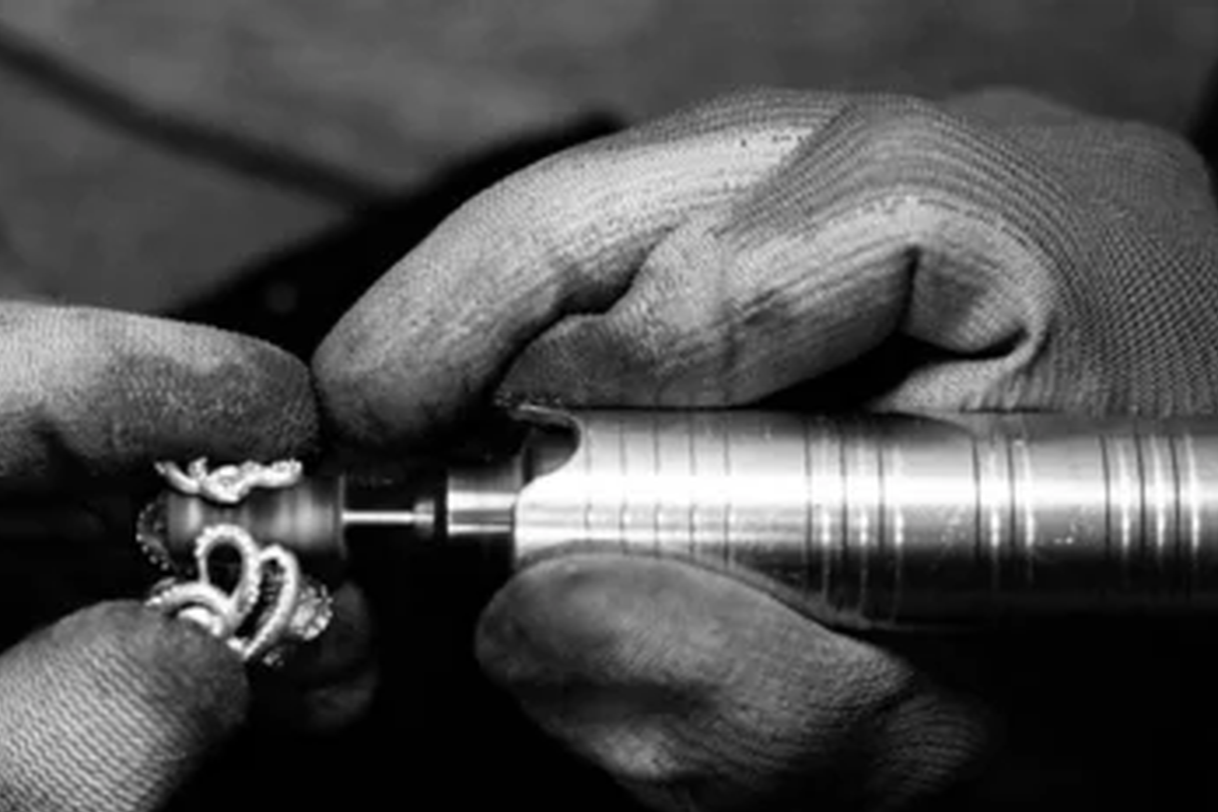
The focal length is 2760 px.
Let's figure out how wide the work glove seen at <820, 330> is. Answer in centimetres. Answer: 10.6 centimeters.
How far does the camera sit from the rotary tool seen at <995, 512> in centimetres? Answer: 31.7 centimeters.
